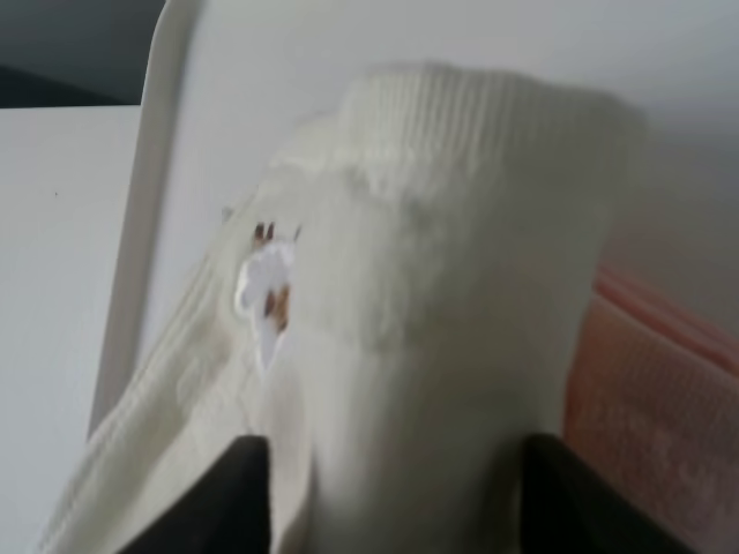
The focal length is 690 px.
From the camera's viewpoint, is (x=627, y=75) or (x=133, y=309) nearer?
(x=627, y=75)

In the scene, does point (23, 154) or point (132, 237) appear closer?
point (132, 237)

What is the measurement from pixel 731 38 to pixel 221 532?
15.9cm

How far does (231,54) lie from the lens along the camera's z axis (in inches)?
11.97

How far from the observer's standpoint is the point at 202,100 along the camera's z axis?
316mm

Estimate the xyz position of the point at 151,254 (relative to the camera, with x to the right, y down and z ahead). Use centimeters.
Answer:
(-10.2, -1.3, 33.0)

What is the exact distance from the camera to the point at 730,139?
0.166 m

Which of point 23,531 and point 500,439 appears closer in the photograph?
point 500,439

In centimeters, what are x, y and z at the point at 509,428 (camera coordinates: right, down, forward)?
(2.3, 2.3, 11.1)

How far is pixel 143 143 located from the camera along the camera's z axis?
1.063 feet

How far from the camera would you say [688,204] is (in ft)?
0.562

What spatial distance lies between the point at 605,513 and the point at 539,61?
147mm

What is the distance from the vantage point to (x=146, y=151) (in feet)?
1.065

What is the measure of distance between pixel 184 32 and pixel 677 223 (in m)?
0.236

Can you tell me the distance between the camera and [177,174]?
324mm

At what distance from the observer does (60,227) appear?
0.418 meters

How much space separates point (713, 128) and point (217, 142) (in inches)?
8.04
